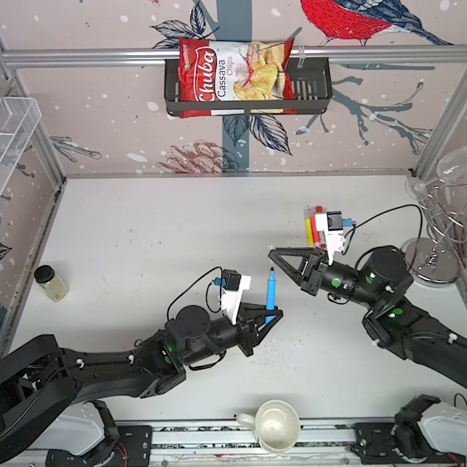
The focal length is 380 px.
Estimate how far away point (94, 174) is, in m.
1.269
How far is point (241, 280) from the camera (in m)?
0.681
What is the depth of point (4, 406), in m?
0.440
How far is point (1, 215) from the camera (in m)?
0.973
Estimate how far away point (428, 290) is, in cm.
96.9
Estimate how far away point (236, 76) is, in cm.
89.7
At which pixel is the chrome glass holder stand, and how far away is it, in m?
(464, 218), 1.032 m
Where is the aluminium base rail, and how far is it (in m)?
(197, 462), 0.736 m
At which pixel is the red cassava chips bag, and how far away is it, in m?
(218, 77), 0.899 m
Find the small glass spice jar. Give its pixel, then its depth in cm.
(55, 287), 91.8 cm
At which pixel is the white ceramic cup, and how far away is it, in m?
(276, 423), 0.768 m
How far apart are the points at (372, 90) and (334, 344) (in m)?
0.684
